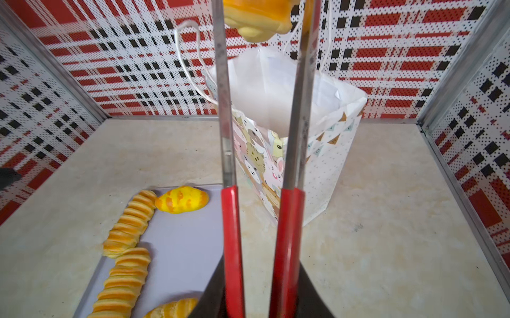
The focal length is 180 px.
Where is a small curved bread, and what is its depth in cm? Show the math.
Location: (130, 226)
Edge pixels: (119, 217), (143, 232)
Apparent span = sqrt((143 - 119)^2 + (232 - 217)^2) = 28 px
Actual span ≈ 6.1 cm
Depth = focal length * actual span / apparent span = 180 * 6.1 / 28 = 39.2 cm
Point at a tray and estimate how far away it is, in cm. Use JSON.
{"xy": [181, 239], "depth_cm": 39.7}
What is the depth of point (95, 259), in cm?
39.6
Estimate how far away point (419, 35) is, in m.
0.410
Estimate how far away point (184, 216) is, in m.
0.429
